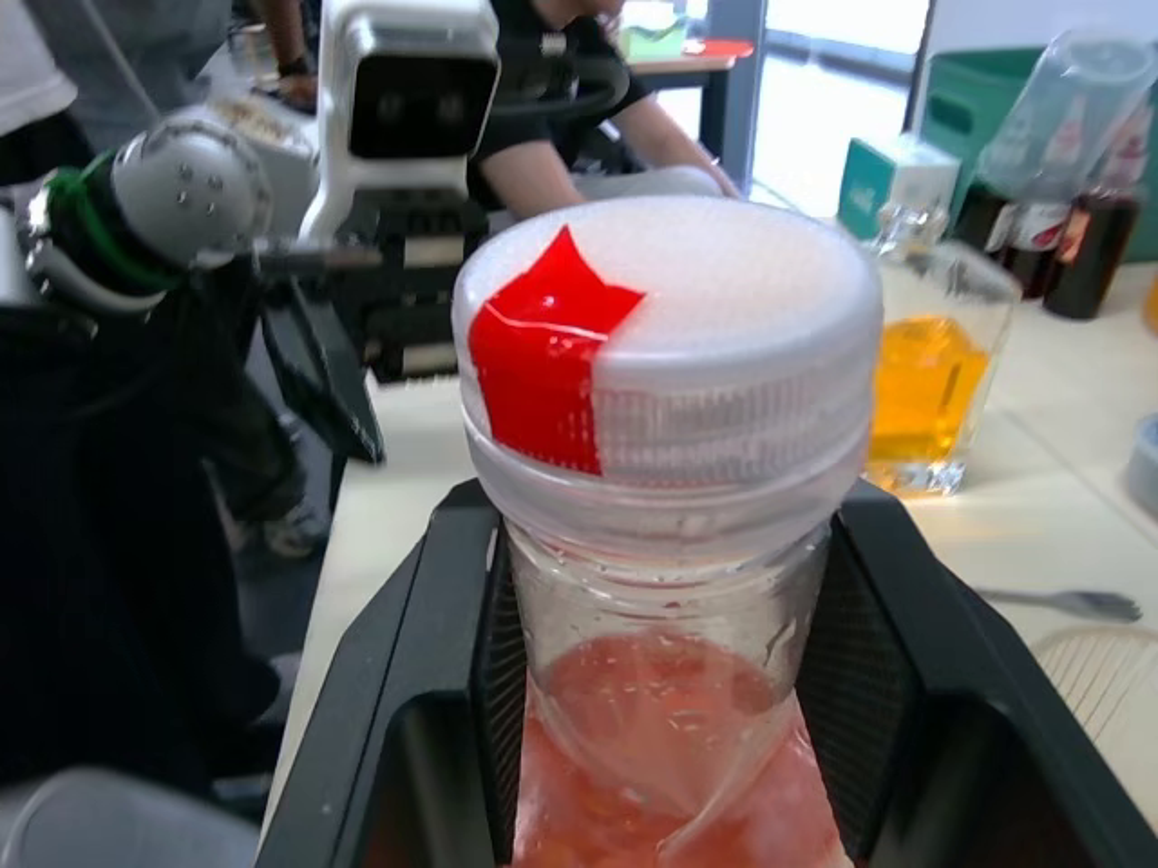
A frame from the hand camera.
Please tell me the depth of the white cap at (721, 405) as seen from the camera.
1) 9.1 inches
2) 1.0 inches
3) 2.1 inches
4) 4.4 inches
3
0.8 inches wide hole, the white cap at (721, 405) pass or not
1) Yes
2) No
2
